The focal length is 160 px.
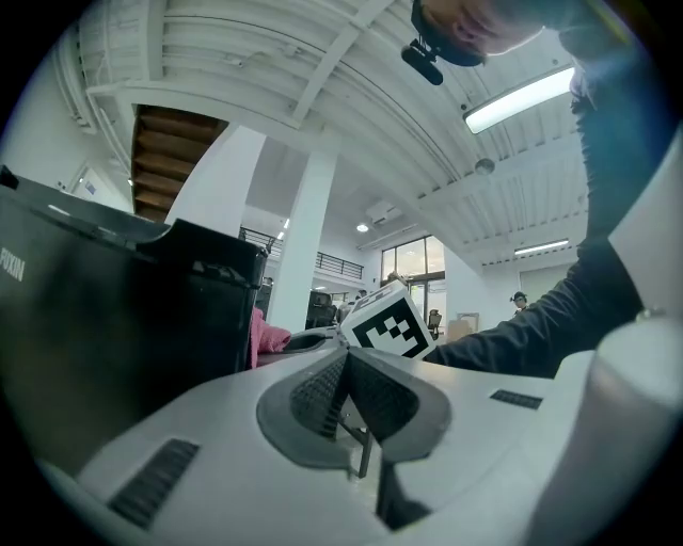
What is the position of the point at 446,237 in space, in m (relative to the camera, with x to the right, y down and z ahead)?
(1.881, -0.605, 2.694)

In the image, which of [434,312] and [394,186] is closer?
[394,186]

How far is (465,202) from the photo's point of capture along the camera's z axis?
6.653 ft

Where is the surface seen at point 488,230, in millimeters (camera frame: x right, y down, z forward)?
(2825, -770, 2536)

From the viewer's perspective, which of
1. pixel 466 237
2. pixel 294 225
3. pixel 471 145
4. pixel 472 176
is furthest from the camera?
pixel 466 237

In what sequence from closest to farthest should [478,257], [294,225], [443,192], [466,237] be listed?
1. [294,225]
2. [443,192]
3. [466,237]
4. [478,257]

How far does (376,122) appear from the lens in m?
1.242

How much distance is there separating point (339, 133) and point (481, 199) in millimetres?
2203

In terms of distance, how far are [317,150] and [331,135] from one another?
33.5 cm

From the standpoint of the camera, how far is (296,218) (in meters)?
1.031

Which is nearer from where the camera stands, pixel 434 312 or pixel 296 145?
pixel 296 145

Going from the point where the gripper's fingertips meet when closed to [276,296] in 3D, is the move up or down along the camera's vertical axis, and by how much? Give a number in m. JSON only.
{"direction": "down", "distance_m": 0.107}

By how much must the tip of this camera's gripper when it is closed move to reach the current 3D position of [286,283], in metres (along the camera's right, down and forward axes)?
(-0.364, 0.028, 0.828)

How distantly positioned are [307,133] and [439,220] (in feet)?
7.711

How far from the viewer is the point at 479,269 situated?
3.989m

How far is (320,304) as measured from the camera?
6.564 ft

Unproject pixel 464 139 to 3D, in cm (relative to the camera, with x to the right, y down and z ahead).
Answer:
(123.1, -135.3, 115.7)

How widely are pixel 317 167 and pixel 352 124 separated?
27.43 inches

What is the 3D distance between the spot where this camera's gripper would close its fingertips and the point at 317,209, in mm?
1164

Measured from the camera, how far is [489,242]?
9.125ft

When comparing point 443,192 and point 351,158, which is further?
point 443,192

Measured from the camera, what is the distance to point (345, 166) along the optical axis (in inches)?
62.24

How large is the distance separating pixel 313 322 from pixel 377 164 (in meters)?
2.126

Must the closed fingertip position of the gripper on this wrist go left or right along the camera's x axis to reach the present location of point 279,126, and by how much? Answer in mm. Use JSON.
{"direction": "left", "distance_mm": 619}

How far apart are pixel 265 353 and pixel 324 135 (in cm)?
181.7

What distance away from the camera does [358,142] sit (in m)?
1.548

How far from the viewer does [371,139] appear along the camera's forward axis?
1.440m
